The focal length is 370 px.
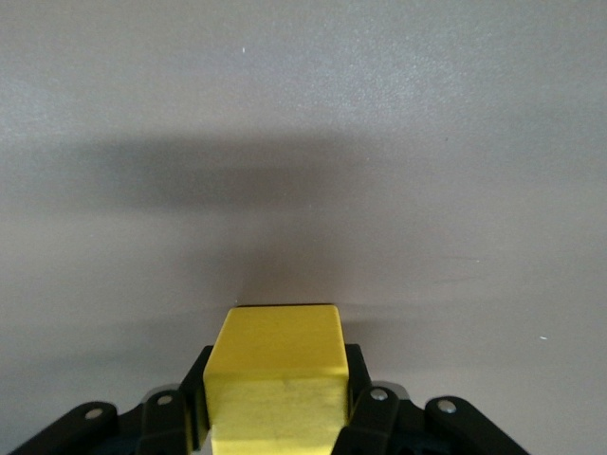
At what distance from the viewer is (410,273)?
161mm

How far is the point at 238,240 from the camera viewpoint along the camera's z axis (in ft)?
0.52

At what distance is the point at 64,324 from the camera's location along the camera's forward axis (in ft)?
0.55

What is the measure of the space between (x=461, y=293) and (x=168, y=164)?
13.8cm

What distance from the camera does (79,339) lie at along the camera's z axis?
17.1 centimetres

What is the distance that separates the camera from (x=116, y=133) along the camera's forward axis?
14.6 cm

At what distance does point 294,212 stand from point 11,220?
0.398 ft

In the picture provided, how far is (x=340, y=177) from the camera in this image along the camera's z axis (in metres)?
0.15

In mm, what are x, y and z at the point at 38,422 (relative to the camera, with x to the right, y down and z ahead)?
(-135, 97, 183)

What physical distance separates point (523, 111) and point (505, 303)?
3.27 inches

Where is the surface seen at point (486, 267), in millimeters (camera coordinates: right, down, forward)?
(79, 17, 160)

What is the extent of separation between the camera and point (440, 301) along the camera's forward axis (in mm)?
164

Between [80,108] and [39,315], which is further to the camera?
[39,315]

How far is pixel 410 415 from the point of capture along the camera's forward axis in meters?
0.11

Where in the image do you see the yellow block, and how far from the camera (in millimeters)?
[276, 378], 119 millimeters

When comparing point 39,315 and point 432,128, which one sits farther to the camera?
point 39,315

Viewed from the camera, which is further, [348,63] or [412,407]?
[348,63]
